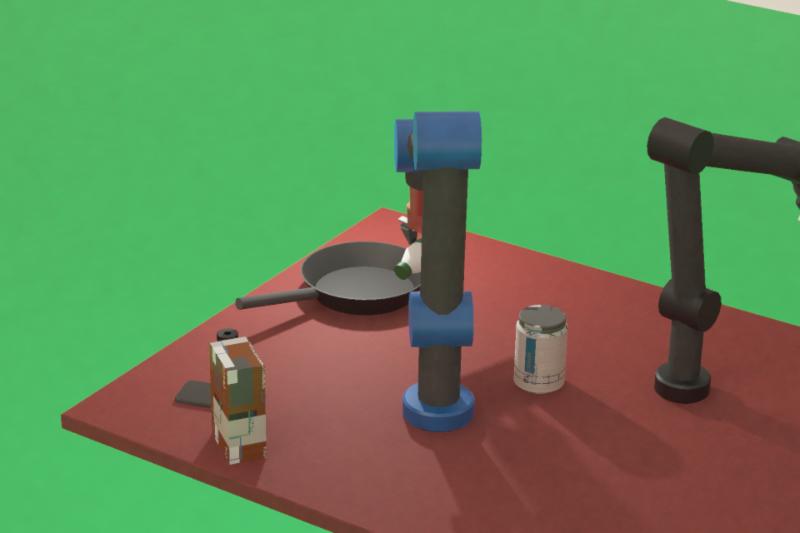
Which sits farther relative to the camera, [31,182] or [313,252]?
[31,182]

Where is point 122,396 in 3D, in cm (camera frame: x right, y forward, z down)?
(-46.8, 329.3, 21.9)

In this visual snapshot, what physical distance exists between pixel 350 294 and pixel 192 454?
60.3 cm

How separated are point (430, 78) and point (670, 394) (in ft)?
12.592

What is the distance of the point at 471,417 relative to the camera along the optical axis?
3.228 m

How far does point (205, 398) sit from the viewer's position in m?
3.274

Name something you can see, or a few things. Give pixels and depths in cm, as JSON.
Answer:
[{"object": "box", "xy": [237, 400], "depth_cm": 305.9}]

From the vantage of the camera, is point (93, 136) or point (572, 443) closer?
point (572, 443)

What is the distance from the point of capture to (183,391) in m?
3.295

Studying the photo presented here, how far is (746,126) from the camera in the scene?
666.2 centimetres

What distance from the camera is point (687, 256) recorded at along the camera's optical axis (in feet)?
10.395

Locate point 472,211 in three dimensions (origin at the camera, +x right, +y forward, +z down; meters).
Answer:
(0.225, 6.019, -0.171)

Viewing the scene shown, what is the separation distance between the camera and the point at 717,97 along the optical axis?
689.6 cm

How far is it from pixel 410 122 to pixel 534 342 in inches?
16.74

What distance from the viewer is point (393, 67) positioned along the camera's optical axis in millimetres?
7109

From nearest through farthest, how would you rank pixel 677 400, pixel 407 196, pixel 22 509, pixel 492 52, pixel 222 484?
pixel 222 484 < pixel 677 400 < pixel 22 509 < pixel 407 196 < pixel 492 52

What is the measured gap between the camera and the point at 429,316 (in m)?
3.127

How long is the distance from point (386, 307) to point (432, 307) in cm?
43.6
